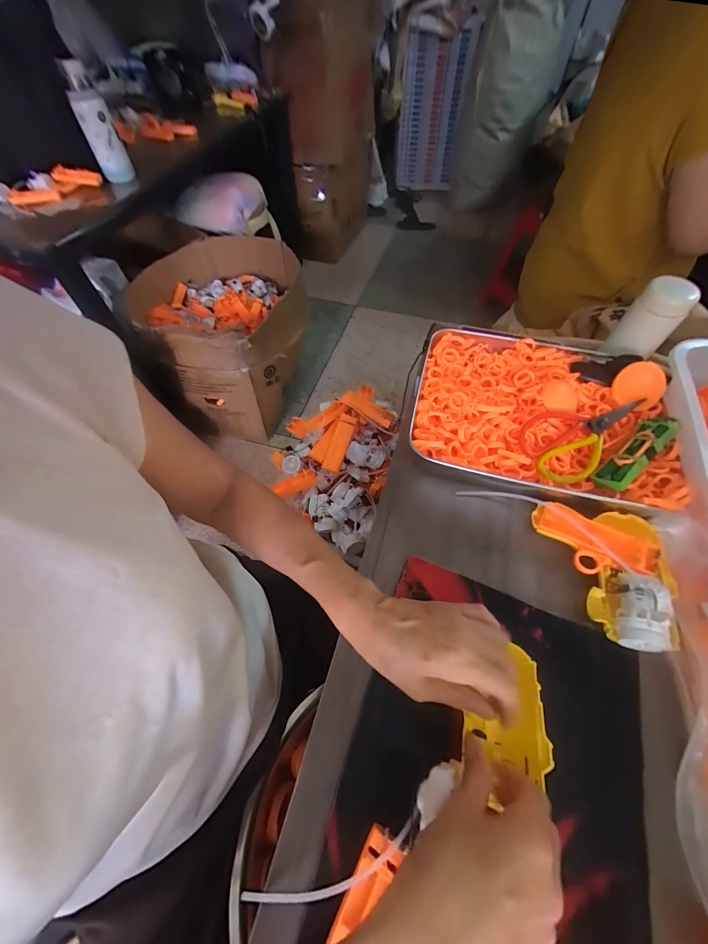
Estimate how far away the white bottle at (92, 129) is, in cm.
87.7
